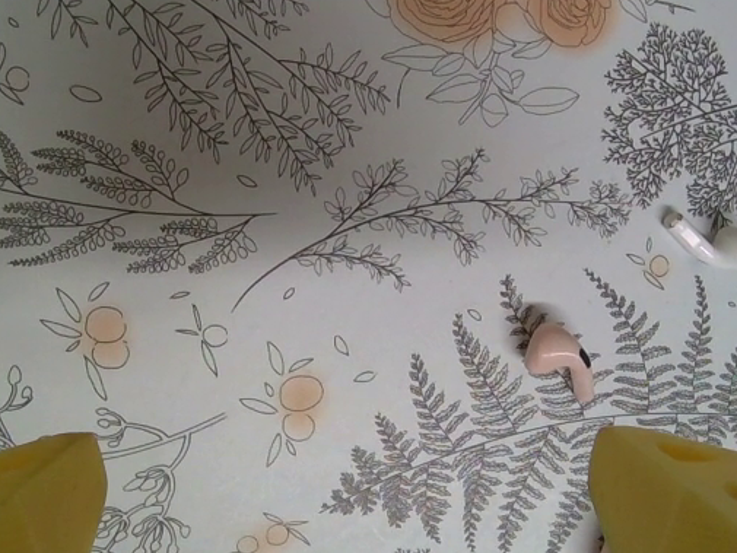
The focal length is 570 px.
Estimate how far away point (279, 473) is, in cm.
16.7
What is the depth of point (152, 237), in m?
0.15
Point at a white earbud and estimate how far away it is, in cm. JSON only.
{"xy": [718, 242], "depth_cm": 18.9}
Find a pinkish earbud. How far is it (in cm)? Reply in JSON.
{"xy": [558, 349], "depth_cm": 17.2}
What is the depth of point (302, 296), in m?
0.17
